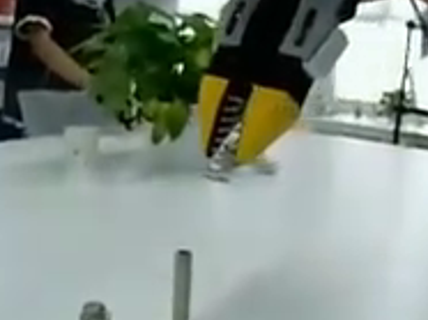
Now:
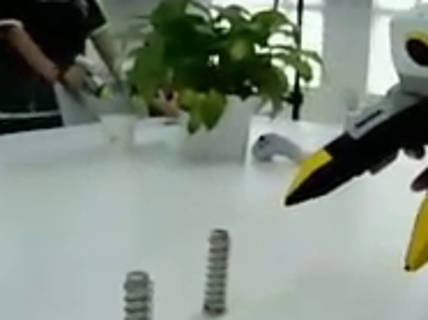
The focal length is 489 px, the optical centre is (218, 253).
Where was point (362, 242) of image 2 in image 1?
[328, 251]
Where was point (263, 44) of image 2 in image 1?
hidden
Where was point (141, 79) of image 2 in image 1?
[105, 89]
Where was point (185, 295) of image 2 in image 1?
[149, 318]
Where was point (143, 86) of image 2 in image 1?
[107, 96]
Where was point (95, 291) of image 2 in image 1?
[56, 315]
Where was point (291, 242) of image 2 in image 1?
[257, 257]
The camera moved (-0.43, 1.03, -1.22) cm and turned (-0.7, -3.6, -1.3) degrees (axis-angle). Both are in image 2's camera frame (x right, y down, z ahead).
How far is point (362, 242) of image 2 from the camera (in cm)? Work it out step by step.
Same point in image 1: (328, 251)
Lens distortion: too large to triangulate
Depth: about 50.2 cm
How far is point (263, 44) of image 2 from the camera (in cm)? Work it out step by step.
Same point in image 1: hidden, so can't triangulate
Depth: about 80.9 cm
